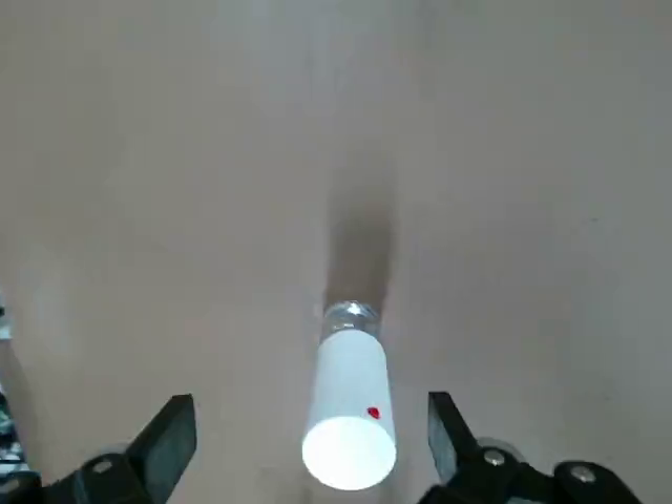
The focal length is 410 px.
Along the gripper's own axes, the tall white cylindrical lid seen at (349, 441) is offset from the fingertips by 1.5 centimetres right, 7.2 centimetres down and 8.8 centimetres forward.
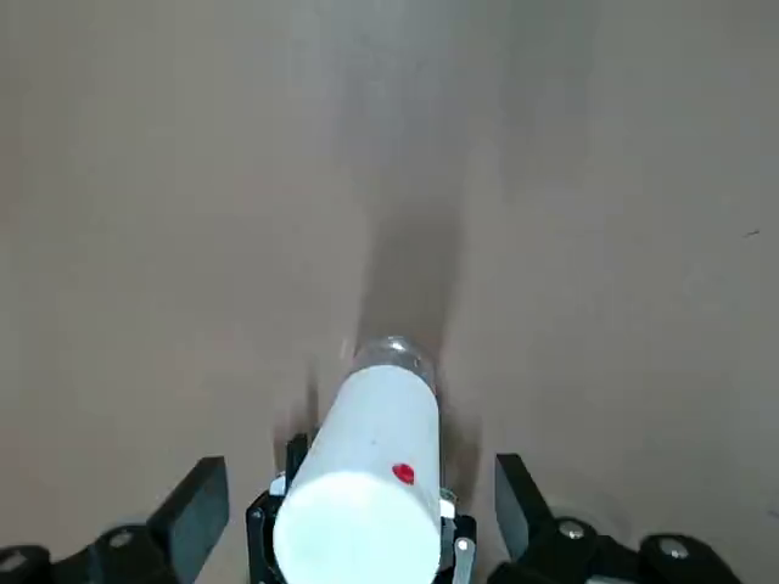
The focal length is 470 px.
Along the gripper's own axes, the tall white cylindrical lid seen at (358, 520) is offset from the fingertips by 0.3 centimetres left, 2.3 centimetres down and 0.2 centimetres forward.
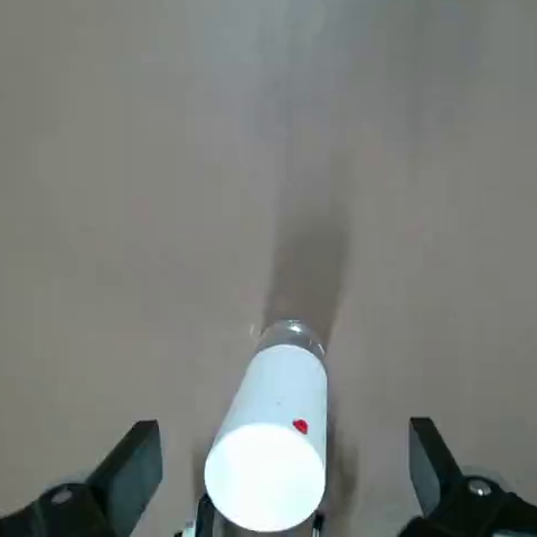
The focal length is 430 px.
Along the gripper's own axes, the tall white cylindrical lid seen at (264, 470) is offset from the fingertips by 1.5 centimetres left, 4.8 centimetres down and 4.7 centimetres forward.
